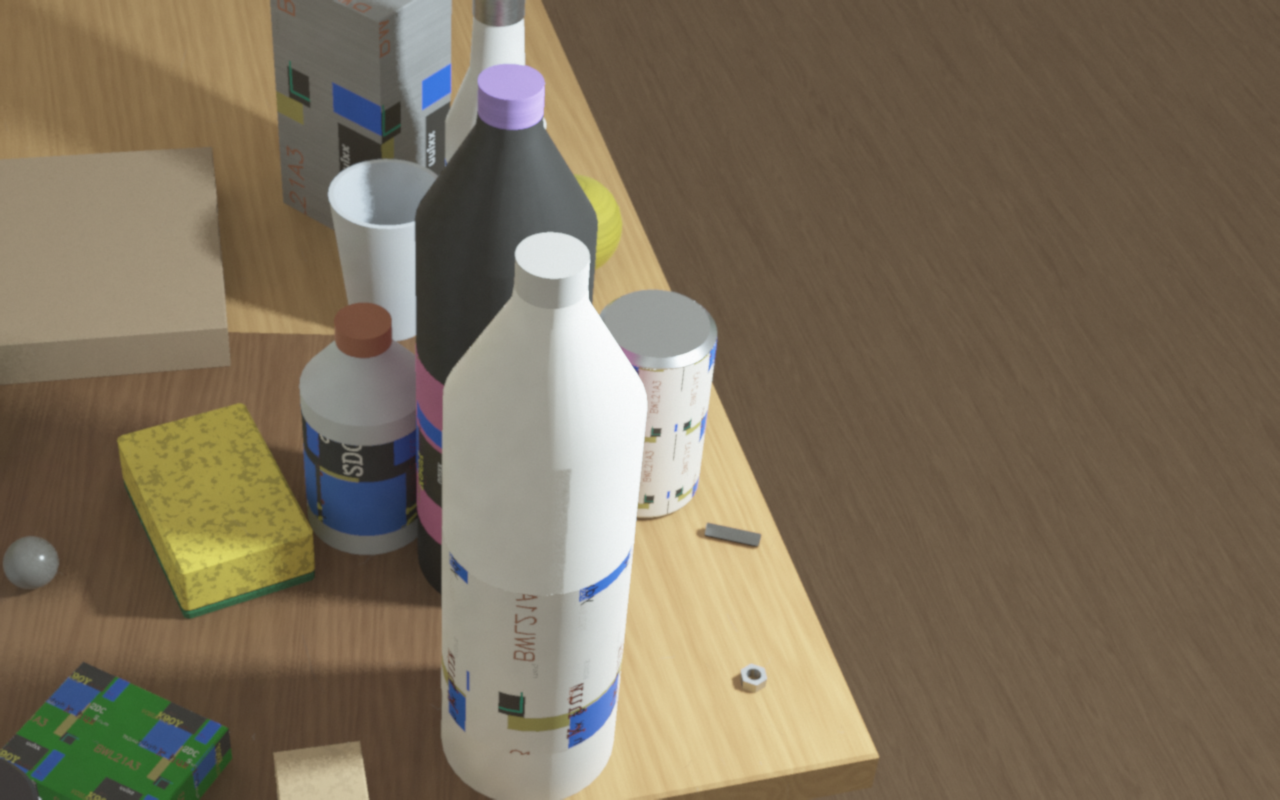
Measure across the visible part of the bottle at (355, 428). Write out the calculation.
True size ≈ 6.1 cm
Endpoints: (302, 429), (415, 428)
Size in pixels = √((415 - 302)² + (429 - 428)²) = 113 px
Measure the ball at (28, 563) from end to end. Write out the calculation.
True size ≈ 2.8 cm
Endpoints: (11, 581), (49, 543)
Size in pixels = √((49 - 11)² + (581 - 543)²) = 54 px
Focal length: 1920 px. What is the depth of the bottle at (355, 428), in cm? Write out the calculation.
Depth = focal length · true size / size in pixels = 1920 · 6.1 / 113 = 103.6 cm
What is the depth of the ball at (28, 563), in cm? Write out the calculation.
Depth = focal length · true size / size in pixels = 1920 · 2.8 / 54 = 99.6 cm
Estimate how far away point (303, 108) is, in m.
1.233
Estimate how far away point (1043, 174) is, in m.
2.790
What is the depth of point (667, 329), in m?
1.042
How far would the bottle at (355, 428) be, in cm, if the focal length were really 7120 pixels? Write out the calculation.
Depth = focal length · true size / size in pixels = 7120 · 6.1 / 113 = 384.4 cm
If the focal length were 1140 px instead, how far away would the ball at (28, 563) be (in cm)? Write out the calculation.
Depth = focal length · true size / size in pixels = 1140 · 2.8 / 54 = 59.1 cm
